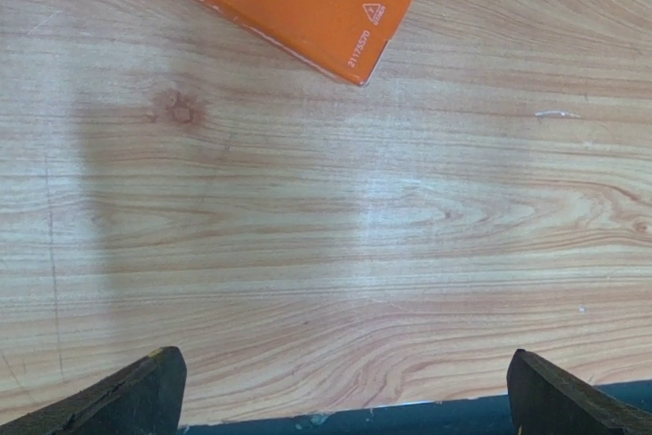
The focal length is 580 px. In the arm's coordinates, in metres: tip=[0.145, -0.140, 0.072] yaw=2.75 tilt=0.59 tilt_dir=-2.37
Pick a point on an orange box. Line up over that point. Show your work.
Orange box: pixel (323, 7)
Where the gripper would land: (300, 282)
Gap right in the picture ≈ 0.004 m
Gap up in the picture ≈ 0.087 m
Picture right, in the arm's axes = (cos(yaw), sin(yaw)) = (cos(2.75), sin(2.75)) = (-0.924, 0.382)
Picture up, in the arm's axes = (-sin(yaw), cos(yaw)) = (-0.382, -0.924)
Move = gap right × picture right + gap up × picture up = 0.004 × (-0.924, 0.382) + 0.087 × (-0.382, -0.924) = (-0.037, -0.079) m
New position = tip + move = (0.145, -0.140) + (-0.037, -0.079) = (0.108, -0.219) m
Distance to move = √((-0.037)² + (-0.079)²) = 0.087 m
Lined up to begin with (within 0.02 m)? 0.087 ≥ 0.02, so no
